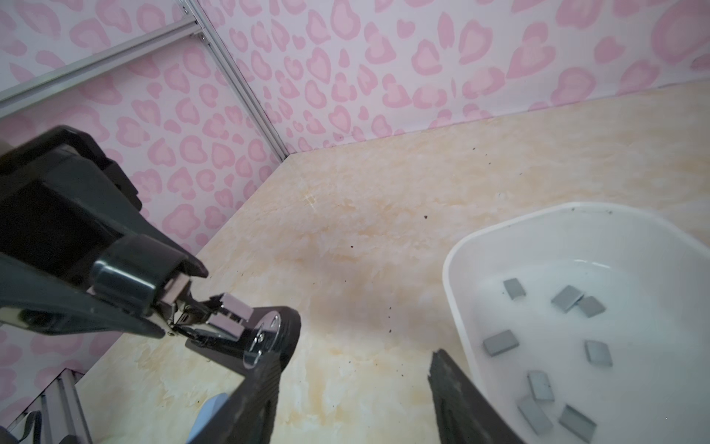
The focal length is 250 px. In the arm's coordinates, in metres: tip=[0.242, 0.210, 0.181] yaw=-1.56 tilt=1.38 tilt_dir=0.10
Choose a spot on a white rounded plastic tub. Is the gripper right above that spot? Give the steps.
White rounded plastic tub: pixel (448, 269)
Where the gripper would land: below the picture
Gap right in the picture ≈ 0.050 m
Gap up in the picture ≈ 0.110 m
Picture right, in the arm's axes = (cos(yaw), sin(yaw)) = (cos(-1.56), sin(-1.56)) = (0.011, -1.000)
Picture up, in the arm's axes = (-sin(yaw), cos(yaw)) = (1.000, 0.011)
Move = gap right × picture right + gap up × picture up = 0.050 × (0.011, -1.000) + 0.110 × (1.000, 0.011) = (0.111, -0.049) m
Target = tip + move = (0.242, 0.210) + (0.111, -0.049) = (0.353, 0.161) m
Length of the move = √(0.111² + (-0.049)²) = 0.121 m
Lined up (within 0.02 m)? 0.121 ≥ 0.02, so no
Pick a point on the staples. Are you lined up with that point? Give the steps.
Staples: pixel (499, 342)
Where the gripper would land: below the picture
Gap right in the picture ≈ 0.073 m
Gap up in the picture ≈ 0.068 m
Picture right, in the arm's axes = (cos(yaw), sin(yaw)) = (cos(-1.56), sin(-1.56)) = (0.011, -1.000)
Picture up, in the arm's axes = (-sin(yaw), cos(yaw)) = (1.000, 0.011)
Move = gap right × picture right + gap up × picture up = 0.073 × (0.011, -1.000) + 0.068 × (1.000, 0.011) = (0.069, -0.072) m
Target = tip + move = (0.242, 0.210) + (0.069, -0.072) = (0.311, 0.138) m
Length of the move = √(0.069² + (-0.072)²) = 0.100 m
Lined up (within 0.02 m)? 0.100 ≥ 0.02, so no
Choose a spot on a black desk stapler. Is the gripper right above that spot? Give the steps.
Black desk stapler: pixel (230, 326)
Where the gripper would land: below the picture
Gap right in the picture ≈ -0.050 m
Gap up in the picture ≈ 0.017 m
Picture right, in the arm's axes = (cos(yaw), sin(yaw)) = (cos(-1.56), sin(-1.56)) = (0.011, -1.000)
Picture up, in the arm's axes = (-sin(yaw), cos(yaw)) = (1.000, 0.011)
Move = gap right × picture right + gap up × picture up = -0.050 × (0.011, -1.000) + 0.017 × (1.000, 0.011) = (0.016, 0.050) m
Target = tip + move = (0.242, 0.210) + (0.016, 0.050) = (0.258, 0.260) m
Length of the move = √(0.016² + 0.050²) = 0.052 m
Lined up (within 0.02 m)? 0.052 ≥ 0.02, so no
